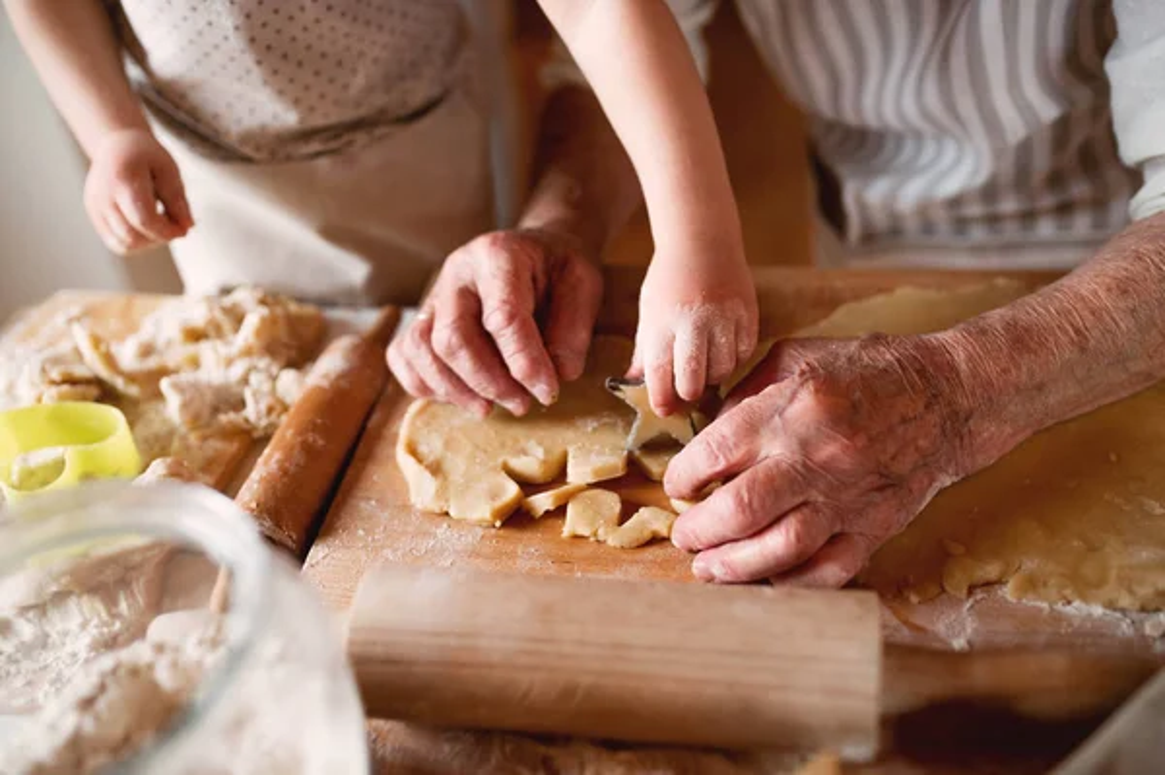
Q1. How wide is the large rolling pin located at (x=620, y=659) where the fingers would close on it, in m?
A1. 0.066 m

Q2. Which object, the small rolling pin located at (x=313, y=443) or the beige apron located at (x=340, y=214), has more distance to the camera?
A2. the beige apron

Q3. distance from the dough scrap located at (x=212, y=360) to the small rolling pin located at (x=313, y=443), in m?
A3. 0.117 m

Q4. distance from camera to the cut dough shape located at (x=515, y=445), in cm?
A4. 78.3 cm

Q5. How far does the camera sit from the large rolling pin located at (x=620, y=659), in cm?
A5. 61.3 cm

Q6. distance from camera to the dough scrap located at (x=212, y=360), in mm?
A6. 858 mm

